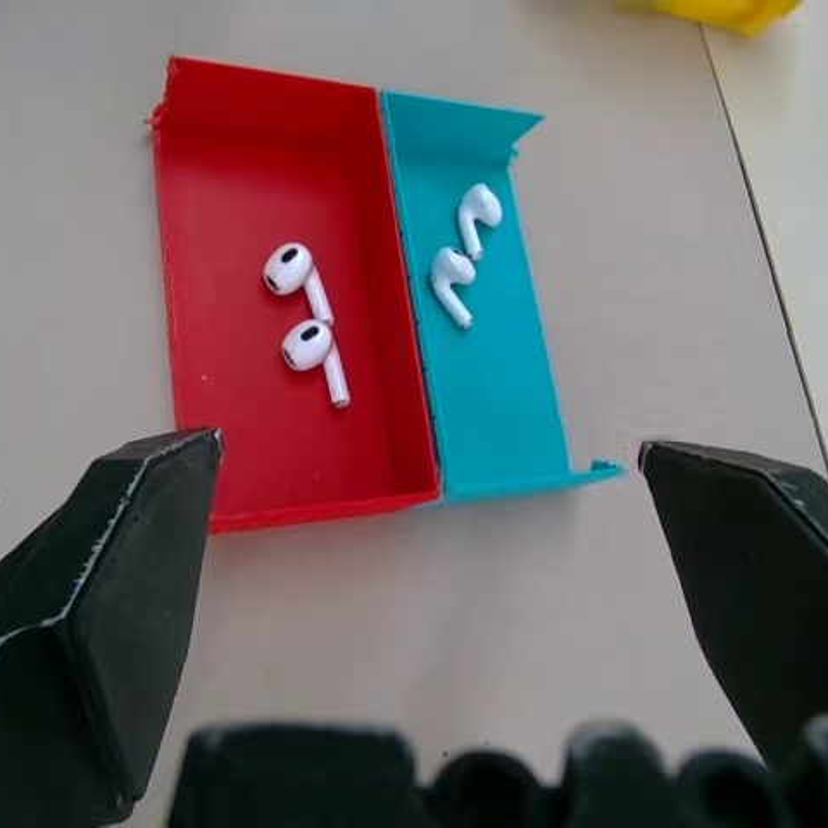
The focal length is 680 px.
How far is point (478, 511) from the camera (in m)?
0.25
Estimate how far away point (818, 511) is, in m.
0.07
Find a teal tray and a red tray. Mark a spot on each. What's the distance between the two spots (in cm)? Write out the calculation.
Teal tray: at (525, 395), depth: about 27.0 cm
Red tray: at (204, 206), depth: about 23.9 cm
Gap across the image: about 13.6 cm
Depth gap = 27.0 - 23.9 = 3.1 cm
Distance = sqrt(gap across the image^2 + depth gap^2) = sqrt(13.6^2 + 3.1^2) = 13.9 cm
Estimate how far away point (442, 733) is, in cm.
21.9
